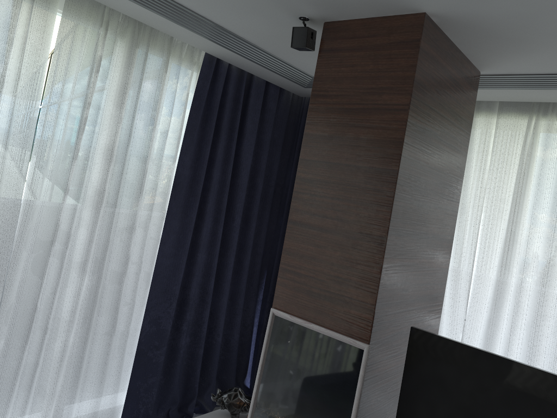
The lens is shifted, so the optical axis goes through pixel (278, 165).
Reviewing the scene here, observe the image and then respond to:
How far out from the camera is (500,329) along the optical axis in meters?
2.98

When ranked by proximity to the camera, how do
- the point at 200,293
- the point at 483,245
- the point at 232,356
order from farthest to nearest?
the point at 232,356 > the point at 200,293 > the point at 483,245

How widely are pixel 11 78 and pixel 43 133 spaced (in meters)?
0.31

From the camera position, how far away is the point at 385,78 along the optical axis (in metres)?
2.02

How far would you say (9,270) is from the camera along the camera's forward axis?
2.42 meters

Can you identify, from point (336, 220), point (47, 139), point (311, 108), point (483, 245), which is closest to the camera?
point (336, 220)

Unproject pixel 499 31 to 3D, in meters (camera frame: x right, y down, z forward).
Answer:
(0.92, -0.56, 2.01)

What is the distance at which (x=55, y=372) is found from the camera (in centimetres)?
265

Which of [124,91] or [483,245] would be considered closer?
[124,91]

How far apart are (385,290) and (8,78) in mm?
2023

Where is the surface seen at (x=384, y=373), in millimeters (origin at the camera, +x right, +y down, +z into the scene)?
(444, 869, 2018)

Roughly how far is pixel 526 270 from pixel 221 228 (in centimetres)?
201

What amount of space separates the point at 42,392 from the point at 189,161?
1572 mm

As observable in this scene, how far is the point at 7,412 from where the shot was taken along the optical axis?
8.11 feet

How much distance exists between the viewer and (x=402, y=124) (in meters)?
1.94

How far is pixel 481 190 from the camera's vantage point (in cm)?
315

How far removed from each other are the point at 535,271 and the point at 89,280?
2.67 m

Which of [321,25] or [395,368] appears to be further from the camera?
[321,25]

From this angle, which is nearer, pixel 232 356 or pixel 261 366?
pixel 261 366

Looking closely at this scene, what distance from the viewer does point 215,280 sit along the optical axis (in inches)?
142

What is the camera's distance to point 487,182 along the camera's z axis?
3.15m

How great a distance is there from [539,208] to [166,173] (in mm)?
2348

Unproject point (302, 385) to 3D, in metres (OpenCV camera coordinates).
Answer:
(0.10, 0.92, 2.01)
